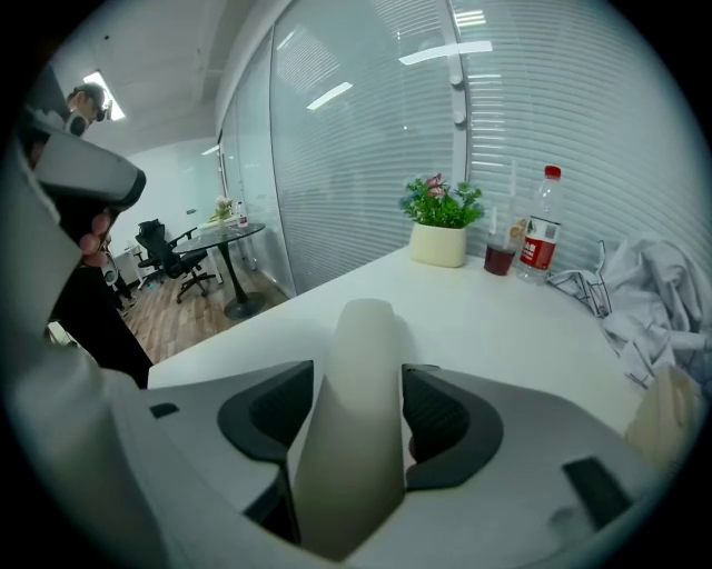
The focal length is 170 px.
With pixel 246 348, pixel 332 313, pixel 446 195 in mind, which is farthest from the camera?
pixel 446 195

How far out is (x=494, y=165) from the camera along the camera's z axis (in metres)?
0.275

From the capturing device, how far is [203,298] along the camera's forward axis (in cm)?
162.1

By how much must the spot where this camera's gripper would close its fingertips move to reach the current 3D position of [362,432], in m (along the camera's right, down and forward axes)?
(0.009, 0.021, -0.041)

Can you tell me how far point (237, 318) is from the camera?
4.317 feet

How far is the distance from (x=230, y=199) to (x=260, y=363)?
141.0 centimetres

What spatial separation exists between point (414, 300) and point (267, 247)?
172.1 cm

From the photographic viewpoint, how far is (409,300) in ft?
0.735

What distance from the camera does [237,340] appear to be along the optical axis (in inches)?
6.23

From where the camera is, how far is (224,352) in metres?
0.141

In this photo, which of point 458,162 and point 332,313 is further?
point 458,162

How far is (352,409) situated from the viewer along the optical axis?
74 millimetres

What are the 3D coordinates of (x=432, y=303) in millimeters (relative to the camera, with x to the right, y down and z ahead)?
(102, 29, 216)

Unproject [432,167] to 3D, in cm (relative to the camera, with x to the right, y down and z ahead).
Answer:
(20.1, -31.0, 37.6)

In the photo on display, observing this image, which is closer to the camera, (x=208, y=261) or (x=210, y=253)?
(x=210, y=253)

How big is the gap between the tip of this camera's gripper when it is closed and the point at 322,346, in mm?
61

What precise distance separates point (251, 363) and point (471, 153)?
1.841ft

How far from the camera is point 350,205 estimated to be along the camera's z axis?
62.8 centimetres

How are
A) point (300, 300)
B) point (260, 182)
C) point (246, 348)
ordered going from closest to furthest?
point (246, 348)
point (300, 300)
point (260, 182)

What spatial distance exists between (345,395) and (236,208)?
1.752 metres

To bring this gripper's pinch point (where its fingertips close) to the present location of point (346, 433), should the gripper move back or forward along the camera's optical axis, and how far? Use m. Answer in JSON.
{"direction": "back", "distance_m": 0.041}

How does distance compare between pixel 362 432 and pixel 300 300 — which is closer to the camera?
pixel 362 432

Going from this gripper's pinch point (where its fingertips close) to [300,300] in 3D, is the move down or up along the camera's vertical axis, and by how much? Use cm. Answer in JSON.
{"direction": "up", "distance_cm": 2.8}

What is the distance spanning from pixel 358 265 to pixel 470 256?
0.449 m

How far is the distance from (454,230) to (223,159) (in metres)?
3.471

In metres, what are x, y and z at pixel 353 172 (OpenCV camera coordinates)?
(-0.015, -0.408, 0.557)

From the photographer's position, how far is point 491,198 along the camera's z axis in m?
0.313
